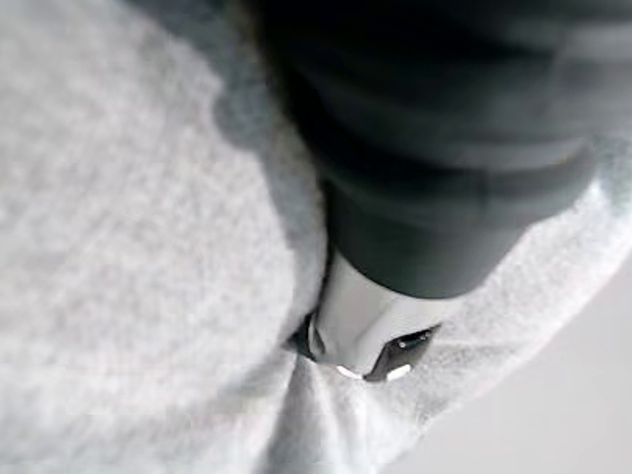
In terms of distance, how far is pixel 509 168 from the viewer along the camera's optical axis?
0.222 feet

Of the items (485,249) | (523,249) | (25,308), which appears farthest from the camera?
(523,249)

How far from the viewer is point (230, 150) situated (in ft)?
0.242

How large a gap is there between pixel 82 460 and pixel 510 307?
9.0 cm

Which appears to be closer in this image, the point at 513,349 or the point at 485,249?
the point at 485,249

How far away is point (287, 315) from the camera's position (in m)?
0.081

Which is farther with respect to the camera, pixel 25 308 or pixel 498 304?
pixel 498 304

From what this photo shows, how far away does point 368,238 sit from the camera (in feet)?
0.250

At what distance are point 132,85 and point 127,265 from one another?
1.02 inches

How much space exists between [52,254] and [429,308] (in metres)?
0.058

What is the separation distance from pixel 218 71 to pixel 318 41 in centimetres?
1.7

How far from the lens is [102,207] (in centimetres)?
6.4

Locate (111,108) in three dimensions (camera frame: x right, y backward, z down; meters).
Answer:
(-0.029, -0.064, -0.018)

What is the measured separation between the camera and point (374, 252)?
7.6 centimetres

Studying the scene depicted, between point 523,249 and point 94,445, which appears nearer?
point 94,445

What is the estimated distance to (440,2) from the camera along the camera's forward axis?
0.055 m

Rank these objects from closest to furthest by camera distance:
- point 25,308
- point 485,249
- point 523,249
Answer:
1. point 25,308
2. point 485,249
3. point 523,249

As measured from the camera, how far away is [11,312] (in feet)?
0.186

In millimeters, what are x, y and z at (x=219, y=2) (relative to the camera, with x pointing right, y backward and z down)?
(-15, -70, -35)

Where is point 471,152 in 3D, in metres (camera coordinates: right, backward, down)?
(0.020, -0.064, -0.011)

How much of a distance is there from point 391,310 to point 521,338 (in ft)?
0.162

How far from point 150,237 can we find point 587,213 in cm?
9.0

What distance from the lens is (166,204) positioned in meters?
0.070
